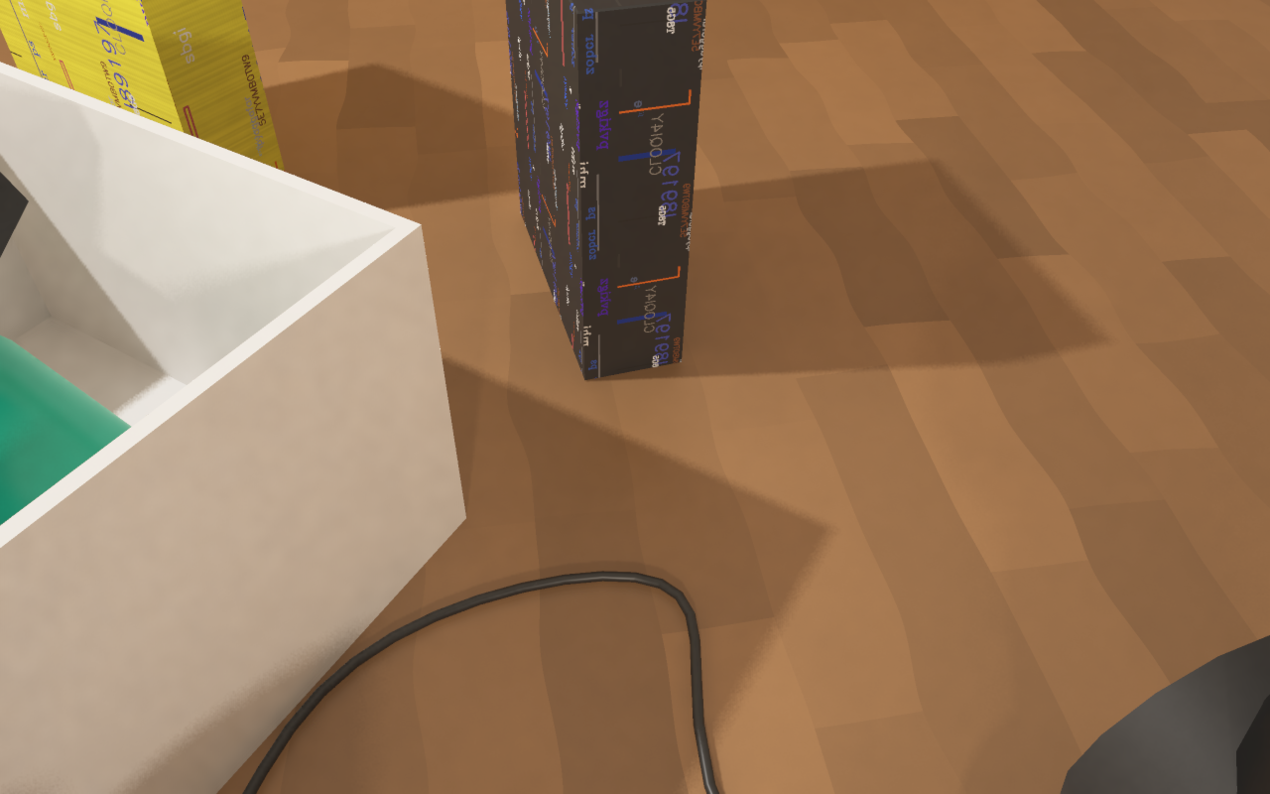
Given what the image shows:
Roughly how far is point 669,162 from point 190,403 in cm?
25.6

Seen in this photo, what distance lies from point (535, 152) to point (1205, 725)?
0.44 metres

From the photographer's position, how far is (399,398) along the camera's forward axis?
15.70 inches

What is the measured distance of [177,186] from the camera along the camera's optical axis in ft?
1.40

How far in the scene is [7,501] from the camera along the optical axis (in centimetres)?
34.3

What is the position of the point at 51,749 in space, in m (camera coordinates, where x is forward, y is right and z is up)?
(0.304, -0.176, -0.106)

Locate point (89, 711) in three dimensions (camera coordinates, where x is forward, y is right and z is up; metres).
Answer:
(0.313, -0.169, -0.097)

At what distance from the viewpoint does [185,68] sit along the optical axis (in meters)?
0.58

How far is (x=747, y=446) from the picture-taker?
0.53m

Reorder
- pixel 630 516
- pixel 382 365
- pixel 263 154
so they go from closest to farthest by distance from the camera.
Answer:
pixel 382 365 < pixel 630 516 < pixel 263 154

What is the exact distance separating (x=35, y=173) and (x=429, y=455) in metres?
0.25

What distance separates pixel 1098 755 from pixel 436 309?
44.0 centimetres

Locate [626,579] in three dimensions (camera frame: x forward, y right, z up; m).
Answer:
(0.460, -0.004, -0.083)

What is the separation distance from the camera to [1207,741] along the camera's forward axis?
0.24m

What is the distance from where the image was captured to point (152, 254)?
18.73 inches

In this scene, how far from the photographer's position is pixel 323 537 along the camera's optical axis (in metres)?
0.39

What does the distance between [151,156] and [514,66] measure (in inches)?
8.99

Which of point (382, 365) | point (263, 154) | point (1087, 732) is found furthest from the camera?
point (263, 154)

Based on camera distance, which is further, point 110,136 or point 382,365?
point 110,136

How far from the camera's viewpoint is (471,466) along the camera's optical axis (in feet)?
1.68

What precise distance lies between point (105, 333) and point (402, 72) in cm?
35.5

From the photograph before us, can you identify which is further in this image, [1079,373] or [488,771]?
[1079,373]

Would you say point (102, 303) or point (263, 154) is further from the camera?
point (263, 154)
